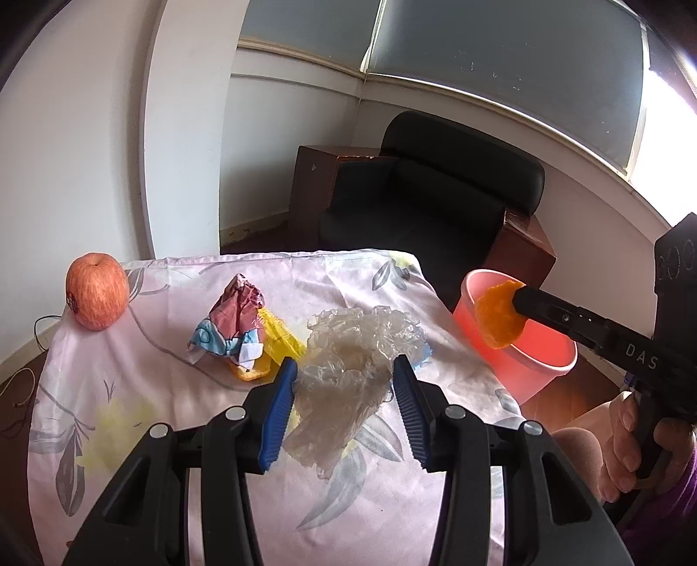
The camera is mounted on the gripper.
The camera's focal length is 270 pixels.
[INFO] depth to the surface at (x=521, y=296): 146 mm
[INFO] the surface at (x=520, y=96) depth value: 831 mm
[INFO] Euclidean distance the surface at (x=515, y=176) to the surface at (x=521, y=296): 1131 mm
